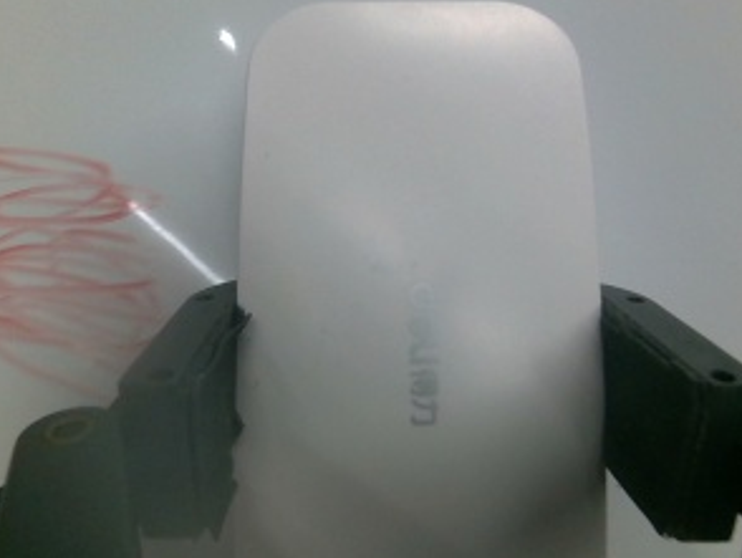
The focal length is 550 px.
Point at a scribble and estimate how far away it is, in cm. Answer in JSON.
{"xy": [36, 258], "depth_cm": 12.3}
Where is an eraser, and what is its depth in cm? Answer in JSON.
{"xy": [415, 273], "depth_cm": 8.5}
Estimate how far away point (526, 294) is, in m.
0.09
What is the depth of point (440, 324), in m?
0.08
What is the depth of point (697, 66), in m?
0.14
